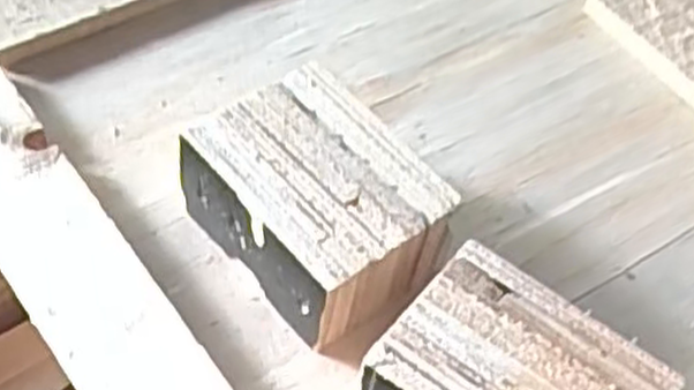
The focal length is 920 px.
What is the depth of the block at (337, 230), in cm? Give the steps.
Opposite edges: (199, 119), (404, 310)
Actual size ≈ 15.0 cm
Apparent size = √((404 − 199)² + (310 − 119)²) = 280 px
Distance = focal length × actual size ÷ apparent size = 920 × 15.0 ÷ 280 = 49.3 cm
